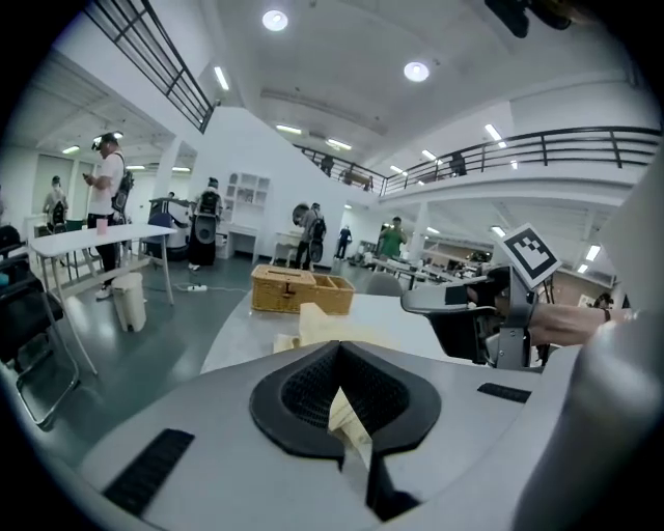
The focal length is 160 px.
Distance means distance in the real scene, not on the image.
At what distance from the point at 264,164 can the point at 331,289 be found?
153.38 inches

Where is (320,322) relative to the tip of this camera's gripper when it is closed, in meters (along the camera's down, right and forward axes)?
(0.053, -0.039, 0.166)

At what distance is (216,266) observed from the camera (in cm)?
241.4

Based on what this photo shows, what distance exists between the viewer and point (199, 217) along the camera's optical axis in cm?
187.3

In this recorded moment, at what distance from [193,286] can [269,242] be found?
2159mm

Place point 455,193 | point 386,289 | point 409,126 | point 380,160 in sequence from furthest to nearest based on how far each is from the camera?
point 380,160, point 409,126, point 455,193, point 386,289

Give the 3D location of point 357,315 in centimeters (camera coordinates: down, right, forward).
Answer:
(17.6, 6.8, 51.4)

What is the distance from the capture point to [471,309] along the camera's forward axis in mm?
132

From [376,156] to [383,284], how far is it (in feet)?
26.089

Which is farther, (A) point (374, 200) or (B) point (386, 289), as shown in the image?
(A) point (374, 200)

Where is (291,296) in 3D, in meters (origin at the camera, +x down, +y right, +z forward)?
(0.087, -0.125, 0.411)

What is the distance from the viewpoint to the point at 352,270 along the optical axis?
4997mm

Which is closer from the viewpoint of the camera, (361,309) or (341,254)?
(361,309)

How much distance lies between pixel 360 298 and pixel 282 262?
319.5cm

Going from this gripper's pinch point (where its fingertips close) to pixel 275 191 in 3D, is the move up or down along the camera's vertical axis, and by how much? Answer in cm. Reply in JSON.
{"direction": "up", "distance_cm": 173.9}

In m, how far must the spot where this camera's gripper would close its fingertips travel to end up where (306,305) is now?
0.209

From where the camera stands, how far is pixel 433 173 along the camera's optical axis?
3.791m

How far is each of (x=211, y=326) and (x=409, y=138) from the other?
7.042 metres

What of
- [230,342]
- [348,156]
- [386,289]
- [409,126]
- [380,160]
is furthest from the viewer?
[348,156]

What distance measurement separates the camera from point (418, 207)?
4307mm

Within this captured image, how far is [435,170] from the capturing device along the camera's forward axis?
348.7 centimetres

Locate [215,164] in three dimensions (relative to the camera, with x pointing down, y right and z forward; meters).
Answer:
(-2.289, -2.796, 2.696)

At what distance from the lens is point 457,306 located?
14.1cm

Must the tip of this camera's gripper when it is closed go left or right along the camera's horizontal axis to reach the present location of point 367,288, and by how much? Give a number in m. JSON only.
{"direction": "right", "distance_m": 0.189}

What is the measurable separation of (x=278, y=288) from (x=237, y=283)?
2.131 metres

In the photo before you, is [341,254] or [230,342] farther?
[341,254]

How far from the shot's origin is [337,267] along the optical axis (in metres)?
4.935
